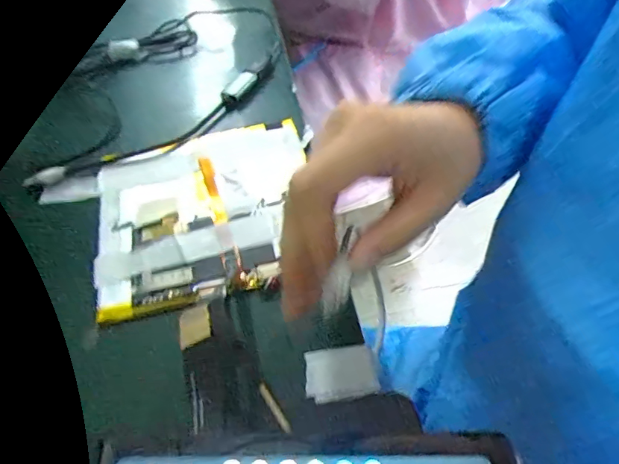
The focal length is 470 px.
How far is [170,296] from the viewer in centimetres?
24.3

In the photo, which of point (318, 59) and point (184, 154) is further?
point (318, 59)

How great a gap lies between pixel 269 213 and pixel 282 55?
0.539 feet

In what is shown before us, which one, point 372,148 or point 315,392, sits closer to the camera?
point 372,148

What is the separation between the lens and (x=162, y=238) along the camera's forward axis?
0.863 ft

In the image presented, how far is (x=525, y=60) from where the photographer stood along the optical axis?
227 millimetres

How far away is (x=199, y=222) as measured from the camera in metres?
0.27

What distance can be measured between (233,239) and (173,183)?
2.63 inches

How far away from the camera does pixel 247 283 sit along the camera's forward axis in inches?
9.65

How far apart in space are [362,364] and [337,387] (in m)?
0.02

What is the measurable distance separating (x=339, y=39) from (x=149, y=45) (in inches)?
13.83

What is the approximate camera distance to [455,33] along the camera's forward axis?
0.26m

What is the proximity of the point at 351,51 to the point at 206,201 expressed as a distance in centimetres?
47.5

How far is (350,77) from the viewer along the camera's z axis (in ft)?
2.25

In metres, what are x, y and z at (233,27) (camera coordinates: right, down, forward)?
(-0.067, -0.180, 0.414)

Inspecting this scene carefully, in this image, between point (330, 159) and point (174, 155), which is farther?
point (174, 155)

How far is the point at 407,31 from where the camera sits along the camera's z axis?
525 mm

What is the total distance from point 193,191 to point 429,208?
0.15 metres

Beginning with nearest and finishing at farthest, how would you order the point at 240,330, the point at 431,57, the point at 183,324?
1. the point at 183,324
2. the point at 240,330
3. the point at 431,57

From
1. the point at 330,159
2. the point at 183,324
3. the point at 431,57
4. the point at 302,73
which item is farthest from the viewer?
the point at 302,73

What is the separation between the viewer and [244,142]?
0.31m

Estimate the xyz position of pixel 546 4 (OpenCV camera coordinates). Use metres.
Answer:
(0.132, -0.127, 0.262)

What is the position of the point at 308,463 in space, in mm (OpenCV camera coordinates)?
(0, 83, 169)
